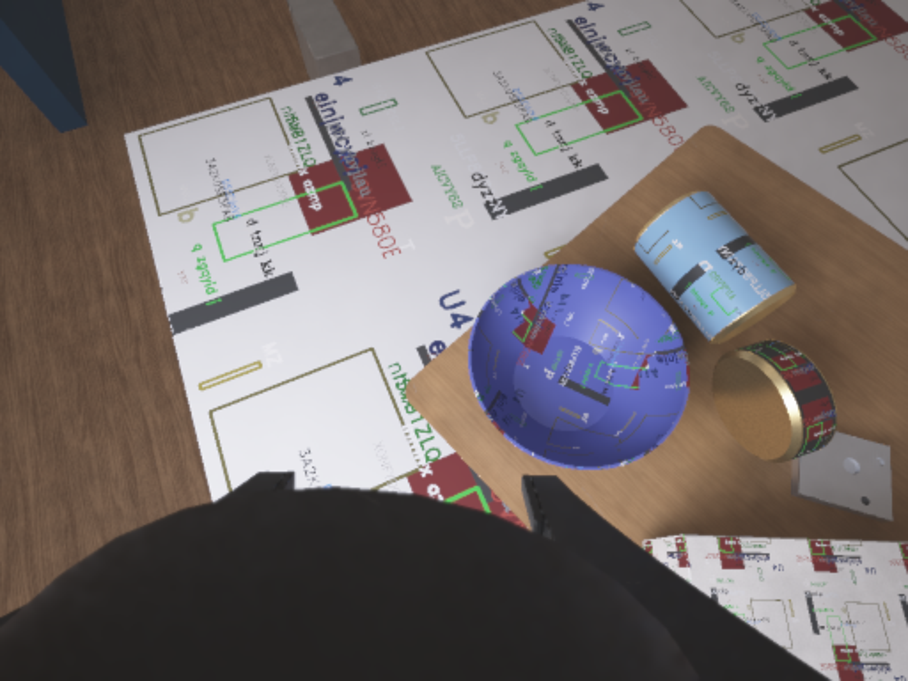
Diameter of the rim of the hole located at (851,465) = 0.012 meters
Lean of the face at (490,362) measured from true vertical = 40 deg
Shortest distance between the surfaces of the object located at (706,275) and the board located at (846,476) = 0.082 meters
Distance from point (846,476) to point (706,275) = 0.183 meters
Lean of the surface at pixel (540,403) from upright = 90 deg
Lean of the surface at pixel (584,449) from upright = 41 deg
